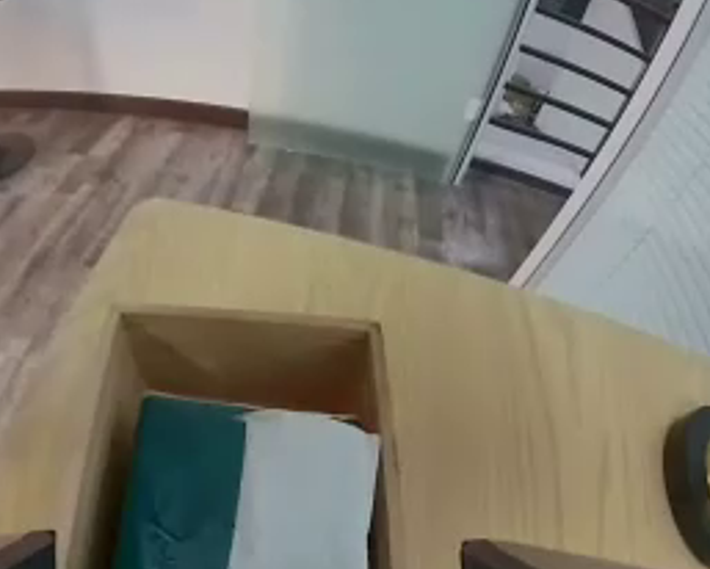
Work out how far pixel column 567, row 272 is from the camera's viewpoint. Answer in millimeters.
approximately 1002 mm
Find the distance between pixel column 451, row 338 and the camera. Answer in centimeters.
approximately 35.3 cm
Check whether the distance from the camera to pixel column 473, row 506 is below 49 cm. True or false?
true
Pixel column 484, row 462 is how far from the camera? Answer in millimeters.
approximately 289 mm
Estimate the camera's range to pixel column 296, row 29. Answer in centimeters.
approximately 134.5 cm
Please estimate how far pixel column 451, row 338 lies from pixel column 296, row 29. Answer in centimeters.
approximately 138.1 cm
